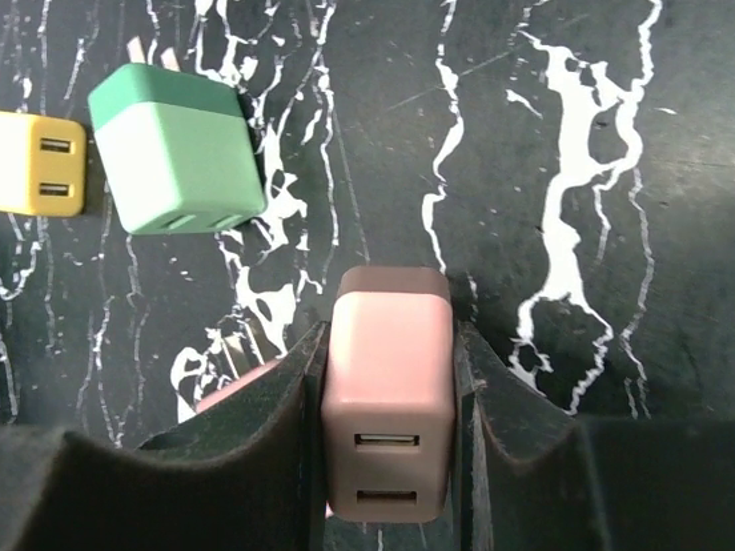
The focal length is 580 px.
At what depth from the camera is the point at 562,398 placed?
14.3 cm

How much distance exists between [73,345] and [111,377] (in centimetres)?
3.0

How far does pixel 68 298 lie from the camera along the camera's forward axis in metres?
0.274

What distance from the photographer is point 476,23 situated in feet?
0.491

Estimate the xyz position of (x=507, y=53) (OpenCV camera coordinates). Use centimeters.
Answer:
(3.6, -5.7, 14.5)

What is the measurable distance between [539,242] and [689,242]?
0.115 ft

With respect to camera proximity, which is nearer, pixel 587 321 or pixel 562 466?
pixel 562 466

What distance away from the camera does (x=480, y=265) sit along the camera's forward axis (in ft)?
0.504

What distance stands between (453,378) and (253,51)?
13.7 centimetres

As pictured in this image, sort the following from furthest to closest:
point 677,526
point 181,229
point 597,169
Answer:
point 181,229
point 597,169
point 677,526

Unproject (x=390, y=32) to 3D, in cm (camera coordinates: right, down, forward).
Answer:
(0.7, -7.0, 16.5)

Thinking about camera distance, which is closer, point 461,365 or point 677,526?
point 677,526

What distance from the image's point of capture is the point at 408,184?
165 mm

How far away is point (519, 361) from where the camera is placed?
5.85 inches

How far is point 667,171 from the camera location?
0.124 m

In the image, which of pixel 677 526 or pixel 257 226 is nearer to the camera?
pixel 677 526

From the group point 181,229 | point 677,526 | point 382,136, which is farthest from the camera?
point 181,229

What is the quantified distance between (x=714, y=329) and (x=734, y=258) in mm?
16

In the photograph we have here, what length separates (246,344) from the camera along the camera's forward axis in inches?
8.19

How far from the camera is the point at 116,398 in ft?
0.844

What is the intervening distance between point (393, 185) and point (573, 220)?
0.054m

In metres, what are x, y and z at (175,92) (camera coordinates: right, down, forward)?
(-0.057, -0.055, 0.177)

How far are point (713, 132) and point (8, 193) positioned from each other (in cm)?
25.3
